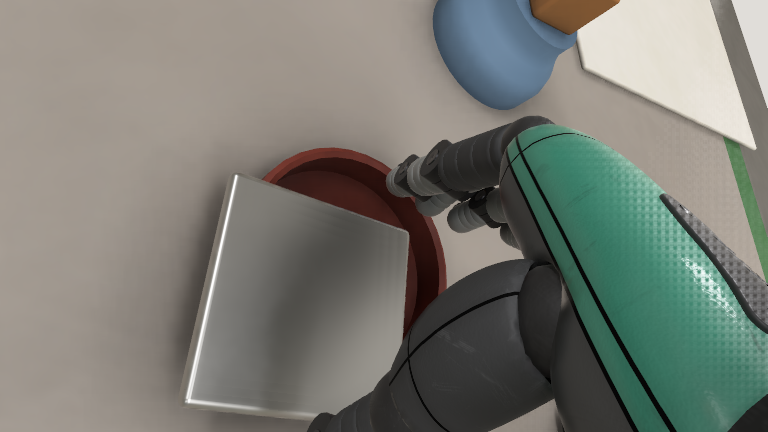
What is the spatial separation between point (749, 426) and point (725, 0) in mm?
5030

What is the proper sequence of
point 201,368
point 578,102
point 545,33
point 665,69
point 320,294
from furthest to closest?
1. point 665,69
2. point 578,102
3. point 545,33
4. point 320,294
5. point 201,368

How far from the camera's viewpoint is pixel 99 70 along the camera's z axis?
0.219 meters

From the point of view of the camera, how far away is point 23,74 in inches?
7.92

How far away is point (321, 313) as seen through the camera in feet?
0.681

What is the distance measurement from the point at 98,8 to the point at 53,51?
3.1cm

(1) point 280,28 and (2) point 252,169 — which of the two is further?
(1) point 280,28

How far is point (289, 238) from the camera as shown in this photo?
0.209 m

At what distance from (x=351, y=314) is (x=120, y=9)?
17.2cm

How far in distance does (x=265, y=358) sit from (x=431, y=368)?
0.335 ft

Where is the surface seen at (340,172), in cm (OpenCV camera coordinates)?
(-2.2, -2.2, 26.4)

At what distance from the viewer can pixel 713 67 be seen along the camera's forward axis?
671 mm

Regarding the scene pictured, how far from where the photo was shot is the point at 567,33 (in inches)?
13.56

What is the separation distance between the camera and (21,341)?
0.177 m

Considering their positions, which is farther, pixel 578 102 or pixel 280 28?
pixel 578 102

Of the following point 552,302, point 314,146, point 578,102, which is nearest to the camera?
point 552,302

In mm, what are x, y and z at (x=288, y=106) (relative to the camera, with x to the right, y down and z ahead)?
(-50, -58, 270)

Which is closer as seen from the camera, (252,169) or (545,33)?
(252,169)

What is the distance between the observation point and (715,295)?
0.260 feet

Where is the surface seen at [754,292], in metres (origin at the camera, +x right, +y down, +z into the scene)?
(0.059, 0.012, 0.082)

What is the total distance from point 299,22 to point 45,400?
0.719 ft

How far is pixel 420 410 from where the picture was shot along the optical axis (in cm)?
11.0
